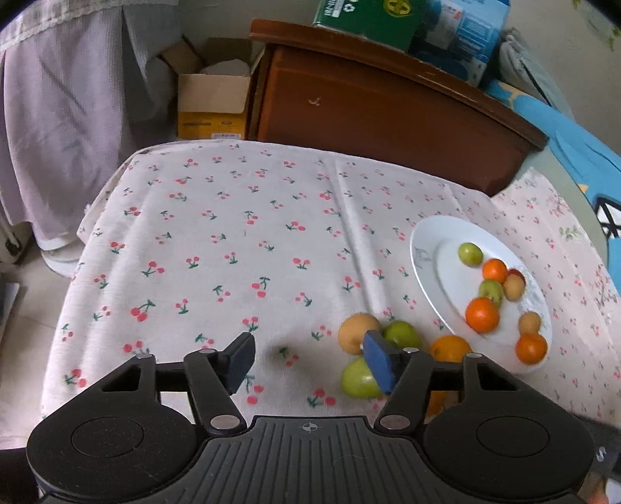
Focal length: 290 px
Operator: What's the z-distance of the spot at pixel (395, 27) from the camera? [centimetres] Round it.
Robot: roughly 24cm
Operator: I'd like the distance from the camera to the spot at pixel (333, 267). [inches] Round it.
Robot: roughly 9in
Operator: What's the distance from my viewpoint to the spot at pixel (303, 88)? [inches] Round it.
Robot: roughly 12in
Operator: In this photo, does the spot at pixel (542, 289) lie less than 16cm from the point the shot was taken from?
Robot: no
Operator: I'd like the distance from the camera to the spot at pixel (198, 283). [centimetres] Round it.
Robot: roughly 20cm
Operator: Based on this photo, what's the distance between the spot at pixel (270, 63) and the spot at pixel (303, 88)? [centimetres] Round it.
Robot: roughly 5cm
